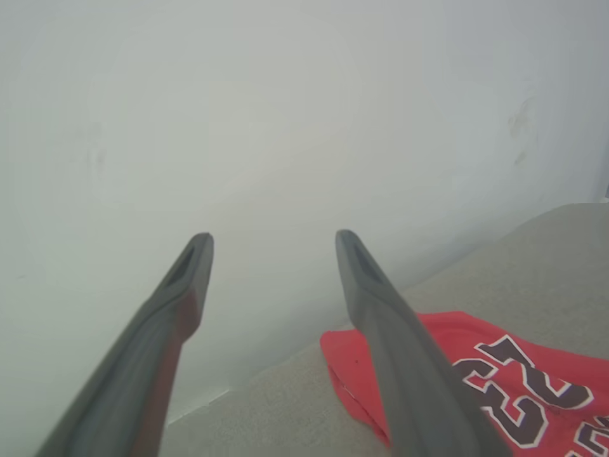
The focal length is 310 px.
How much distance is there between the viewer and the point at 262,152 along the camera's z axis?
1.307 ft

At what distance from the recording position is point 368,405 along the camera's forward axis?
0.281 meters

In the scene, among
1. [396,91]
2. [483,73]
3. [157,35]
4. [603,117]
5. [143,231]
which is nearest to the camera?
[157,35]

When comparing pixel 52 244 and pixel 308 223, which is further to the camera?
pixel 308 223

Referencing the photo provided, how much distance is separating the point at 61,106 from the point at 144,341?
333mm

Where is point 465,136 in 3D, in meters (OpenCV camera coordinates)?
(0.288, -0.165, 0.561)

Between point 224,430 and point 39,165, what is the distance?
1.053ft

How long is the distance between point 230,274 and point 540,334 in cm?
37.1

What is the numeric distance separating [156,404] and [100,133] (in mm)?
336

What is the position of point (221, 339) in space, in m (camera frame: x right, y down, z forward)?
(-0.131, 0.175, 0.482)

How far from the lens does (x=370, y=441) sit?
26.1 centimetres

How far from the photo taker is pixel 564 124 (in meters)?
0.695

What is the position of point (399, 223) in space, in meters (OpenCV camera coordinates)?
(0.169, -0.009, 0.566)

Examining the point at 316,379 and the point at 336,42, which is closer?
the point at 316,379

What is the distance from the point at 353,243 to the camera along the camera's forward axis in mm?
99

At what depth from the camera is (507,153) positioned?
634 mm

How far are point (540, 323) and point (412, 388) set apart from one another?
0.361 meters

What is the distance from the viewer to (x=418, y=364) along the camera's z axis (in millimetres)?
63

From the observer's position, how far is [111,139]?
0.315 metres

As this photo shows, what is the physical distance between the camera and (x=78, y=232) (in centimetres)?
33.4

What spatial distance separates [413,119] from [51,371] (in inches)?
24.79

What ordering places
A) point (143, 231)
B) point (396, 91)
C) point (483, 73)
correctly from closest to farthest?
1. point (143, 231)
2. point (396, 91)
3. point (483, 73)

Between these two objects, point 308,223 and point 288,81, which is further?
point 308,223
